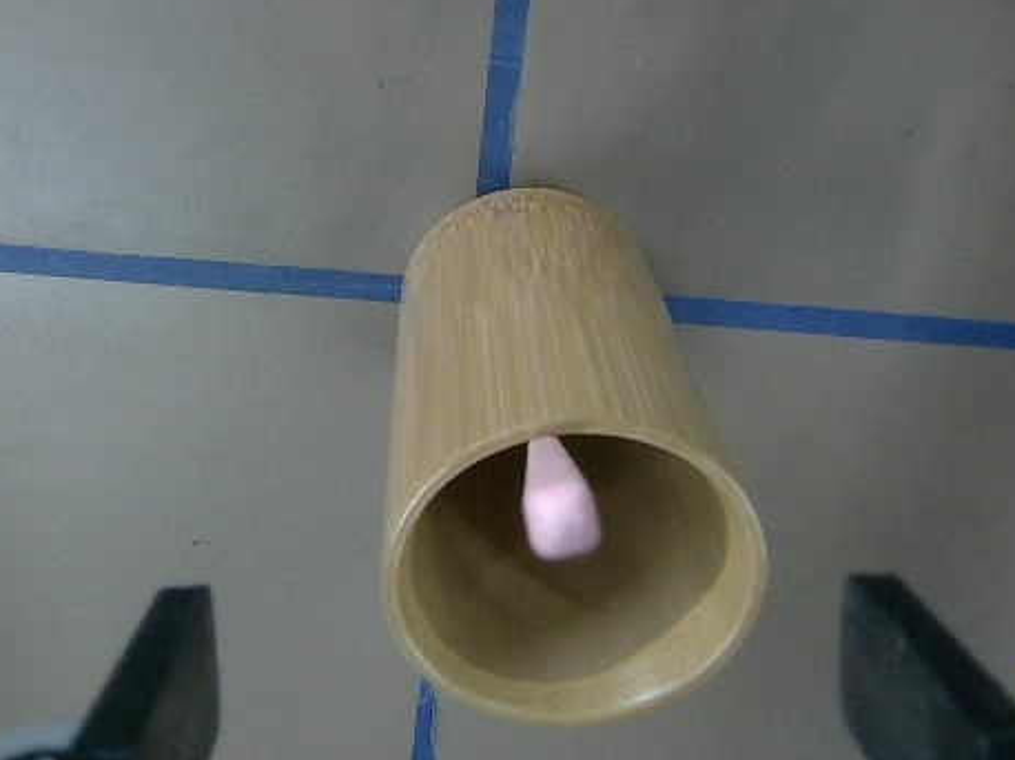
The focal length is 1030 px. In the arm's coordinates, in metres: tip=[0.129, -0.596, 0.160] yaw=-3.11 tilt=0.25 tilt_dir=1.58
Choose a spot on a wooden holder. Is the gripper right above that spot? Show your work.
Wooden holder: at (537, 329)
Spot straight below the gripper: (504, 423)
Error right in the picture ≈ 0.009 m
Error up in the picture ≈ 0.006 m
Picture right, in the arm's axes = (cos(yaw), sin(yaw)) = (cos(-3.11), sin(-3.11)) = (-1.000, -0.032)
Picture up, in the arm's axes = (-sin(yaw), cos(yaw)) = (0.032, -1.000)
Move = error right · picture right + error up · picture up = 0.009 · (-1.000, -0.032) + 0.006 · (0.032, -1.000) = (-0.009, -0.006) m
Target = tip + move = (0.129, -0.596) + (-0.009, -0.006) = (0.120, -0.602) m
Distance to move = √((-0.009)² + (-0.006)²) = 0.011 m
Lined up (within 0.02 m)? 0.011 < 0.02, so yes
